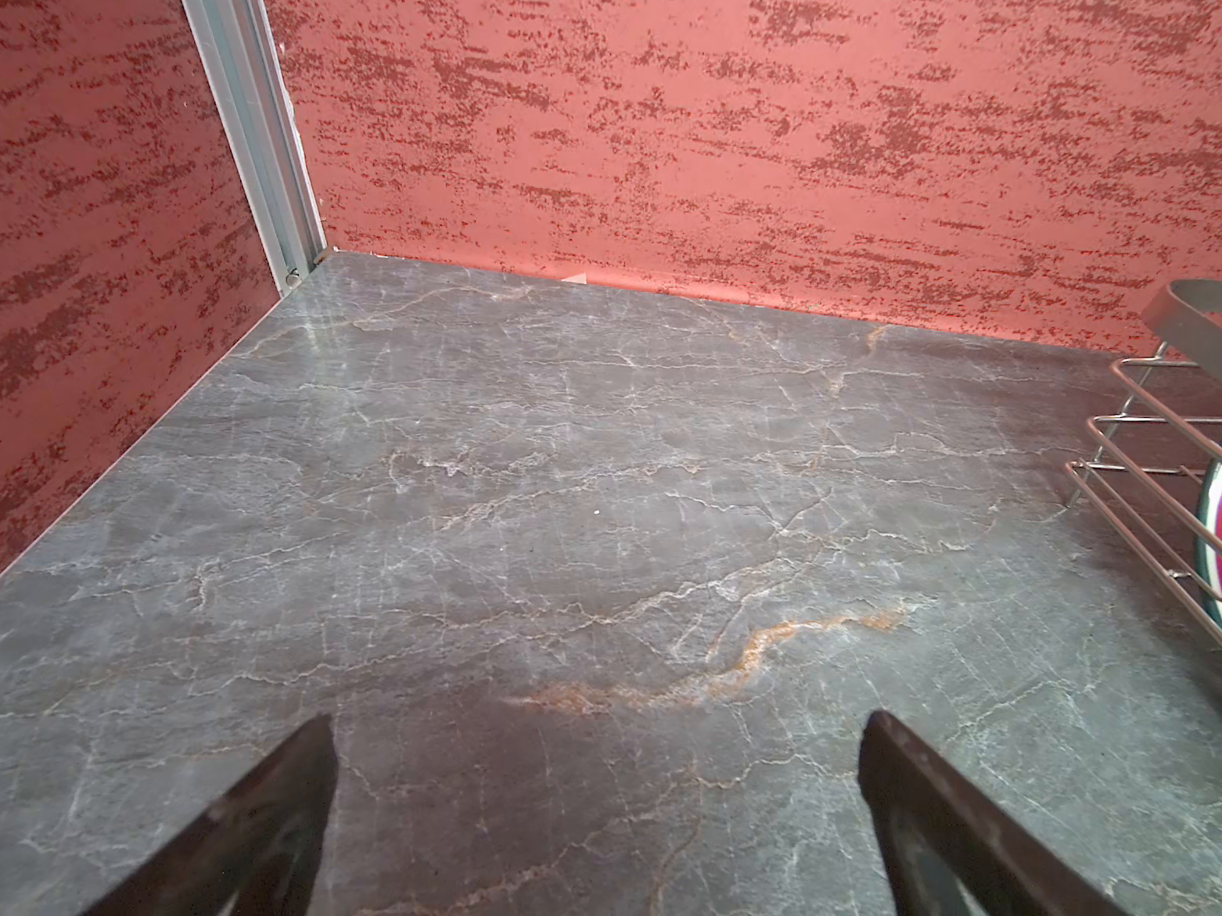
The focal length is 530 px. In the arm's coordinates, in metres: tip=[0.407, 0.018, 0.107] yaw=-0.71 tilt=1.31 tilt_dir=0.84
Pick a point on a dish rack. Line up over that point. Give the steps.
Dish rack: at (1210, 350)
Spot straight below the gripper: (568, 883)
Error right in the picture ≈ 0.233 m
Error up in the picture ≈ 0.129 m
Picture right, in the arm's axes = (cos(yaw), sin(yaw)) = (cos(-0.71), sin(-0.71)) = (0.758, -0.652)
Picture up, in the arm's axes = (-sin(yaw), cos(yaw)) = (0.652, 0.758)
Move = error right * picture right + error up * picture up = 0.233 * (0.758, -0.652) + 0.129 * (0.652, 0.758) = (0.261, -0.054) m
Target = tip + move = (0.407, 0.018) + (0.261, -0.054) = (0.668, -0.036) m
Distance to move = sqrt(0.261^2 + (-0.054)^2) = 0.267 m
Already lined up (within 0.02 m)? 0.267 >= 0.02, so no
